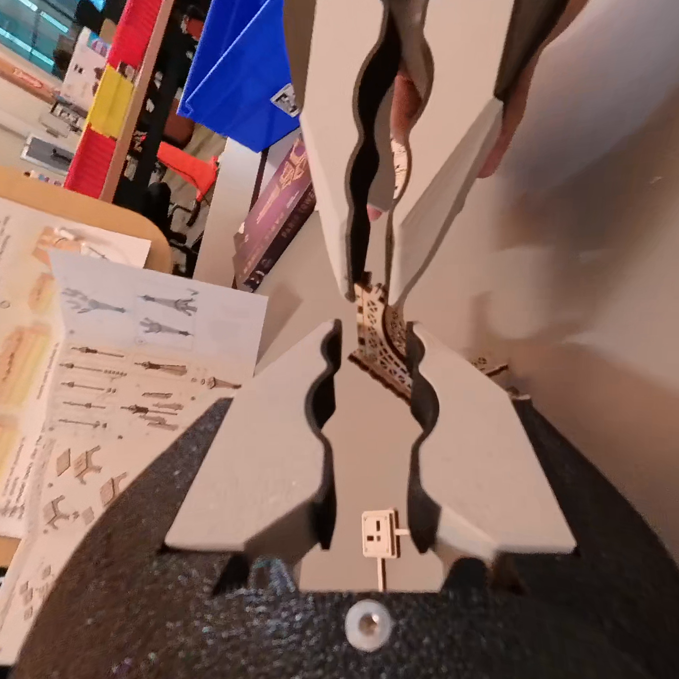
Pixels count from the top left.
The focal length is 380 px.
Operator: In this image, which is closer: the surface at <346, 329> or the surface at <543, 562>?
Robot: Pretty sure it's the surface at <543, 562>.
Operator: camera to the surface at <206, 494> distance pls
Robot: Estimated at 2.8 inches.
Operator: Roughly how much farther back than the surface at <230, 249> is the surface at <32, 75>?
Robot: That's about 193.2 inches.
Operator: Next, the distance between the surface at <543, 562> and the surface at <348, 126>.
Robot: It's about 5.0 inches.
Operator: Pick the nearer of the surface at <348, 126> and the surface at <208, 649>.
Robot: The surface at <208, 649> is the nearer one.
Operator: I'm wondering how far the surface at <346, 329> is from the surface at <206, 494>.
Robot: Roughly 9.0 inches in a straight line.
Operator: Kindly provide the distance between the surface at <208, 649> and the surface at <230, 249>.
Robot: They're about 20.8 inches apart.
